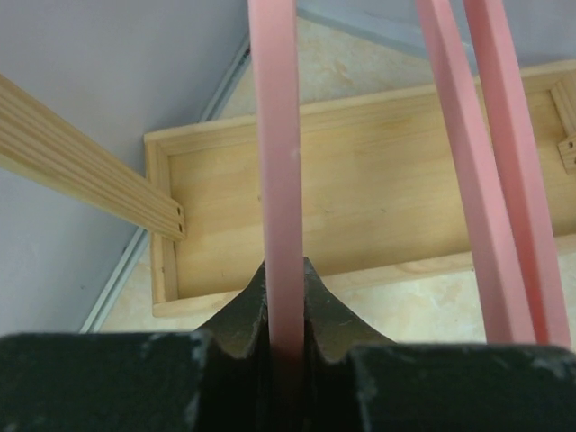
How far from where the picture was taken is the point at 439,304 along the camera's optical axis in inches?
18.61

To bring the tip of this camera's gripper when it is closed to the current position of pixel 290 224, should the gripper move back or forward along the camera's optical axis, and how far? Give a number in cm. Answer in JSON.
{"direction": "back", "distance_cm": 6.6}

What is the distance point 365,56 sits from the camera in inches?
22.67

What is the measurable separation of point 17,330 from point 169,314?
167mm

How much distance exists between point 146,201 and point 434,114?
393mm

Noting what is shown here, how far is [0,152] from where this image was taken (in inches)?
8.05

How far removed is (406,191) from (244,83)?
0.934ft

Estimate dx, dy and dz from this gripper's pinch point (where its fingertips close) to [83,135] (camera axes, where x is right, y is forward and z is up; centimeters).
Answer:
(-15.2, 13.7, 7.9)

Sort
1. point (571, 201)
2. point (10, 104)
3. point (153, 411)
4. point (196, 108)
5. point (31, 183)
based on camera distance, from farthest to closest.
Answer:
1. point (196, 108)
2. point (571, 201)
3. point (31, 183)
4. point (10, 104)
5. point (153, 411)

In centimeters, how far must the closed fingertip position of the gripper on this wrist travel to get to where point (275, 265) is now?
6.6

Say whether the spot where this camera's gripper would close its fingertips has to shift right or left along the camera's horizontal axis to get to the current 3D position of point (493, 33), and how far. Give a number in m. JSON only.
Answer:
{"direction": "right", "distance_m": 0.075}

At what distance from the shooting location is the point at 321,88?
0.56 m

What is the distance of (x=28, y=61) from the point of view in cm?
30.4

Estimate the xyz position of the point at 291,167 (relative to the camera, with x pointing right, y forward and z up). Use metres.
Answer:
(0.001, 0.081, 0.010)

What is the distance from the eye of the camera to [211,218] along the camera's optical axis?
1.699 ft

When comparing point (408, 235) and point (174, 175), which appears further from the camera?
point (174, 175)

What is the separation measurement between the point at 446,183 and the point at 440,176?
0.01 meters

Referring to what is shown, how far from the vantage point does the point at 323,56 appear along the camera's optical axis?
581 millimetres

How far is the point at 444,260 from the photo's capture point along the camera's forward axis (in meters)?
0.43

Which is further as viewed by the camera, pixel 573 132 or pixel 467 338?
pixel 573 132

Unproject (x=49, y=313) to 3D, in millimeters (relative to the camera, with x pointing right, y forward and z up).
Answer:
(-290, 468, -119)

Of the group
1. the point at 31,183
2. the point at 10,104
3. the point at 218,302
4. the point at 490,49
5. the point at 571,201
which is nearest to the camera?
the point at 490,49

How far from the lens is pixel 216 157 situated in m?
0.54

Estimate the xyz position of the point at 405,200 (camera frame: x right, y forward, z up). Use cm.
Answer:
(15.3, 50.6, 2.1)

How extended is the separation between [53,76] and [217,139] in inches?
8.72

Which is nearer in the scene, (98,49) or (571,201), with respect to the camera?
(98,49)

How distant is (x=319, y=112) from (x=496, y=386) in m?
0.49
